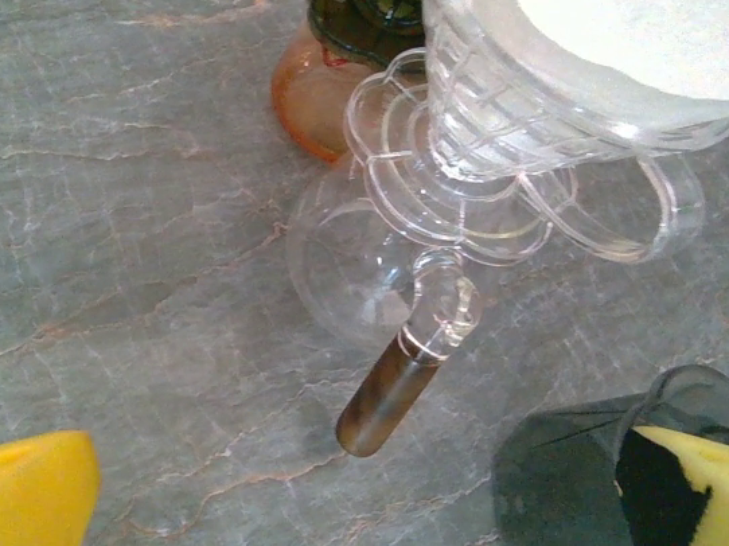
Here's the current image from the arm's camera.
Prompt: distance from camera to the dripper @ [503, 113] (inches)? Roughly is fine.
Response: about 5 inches

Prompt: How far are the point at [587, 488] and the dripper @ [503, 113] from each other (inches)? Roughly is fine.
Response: about 6 inches

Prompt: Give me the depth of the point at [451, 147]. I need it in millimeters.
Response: about 173 millimeters

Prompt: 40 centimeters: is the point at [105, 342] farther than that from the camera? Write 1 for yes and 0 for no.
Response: 0

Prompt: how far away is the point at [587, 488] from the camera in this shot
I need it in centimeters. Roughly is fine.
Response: about 22 centimeters

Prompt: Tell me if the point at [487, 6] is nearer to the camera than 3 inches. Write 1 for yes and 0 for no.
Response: 0

